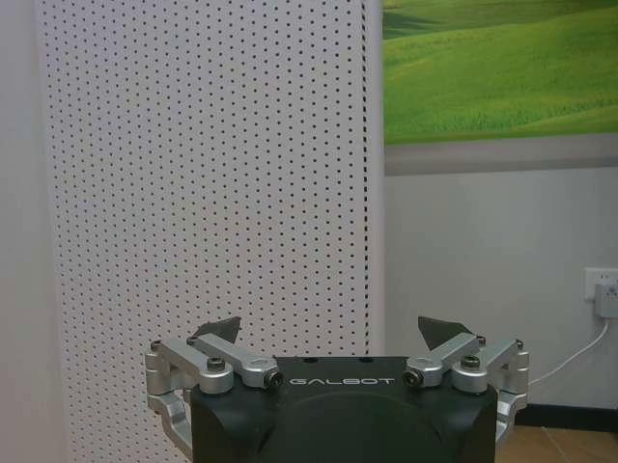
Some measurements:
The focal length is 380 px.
**Question:** How far does the spot at pixel (37, 271) lie from the point of view of this shot? No need to be exact.
**Answer:** About 0.69m.

**Question:** How far does the spot at pixel (37, 271) sit from the spot at pixel (42, 430)? No need to be exact.
**Answer:** 0.31m or so.

**Question:** What depth does the camera see the spot at pixel (177, 24) at? No need to be exact.
**Answer:** Roughly 0.56m from the viewpoint.

